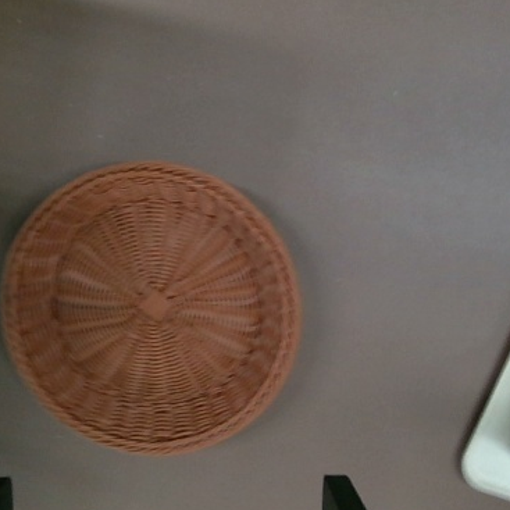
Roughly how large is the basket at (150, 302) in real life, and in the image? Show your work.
Physical span ≈ 29.1 cm
Edge pixels: (2, 308), (299, 308)
Apparent span = 299 - 2 = 297 px
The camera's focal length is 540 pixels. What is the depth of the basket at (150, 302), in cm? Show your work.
Depth = focal length × physical span / apparent span = 540 × 29.1 / 297 = 52.9 cm
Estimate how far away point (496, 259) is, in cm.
55.4
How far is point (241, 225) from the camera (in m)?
0.52
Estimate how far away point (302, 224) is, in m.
0.55
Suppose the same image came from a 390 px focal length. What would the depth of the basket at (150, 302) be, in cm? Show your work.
Depth = focal length × physical span / apparent span = 390 × 29.1 / 297 = 38.2 cm
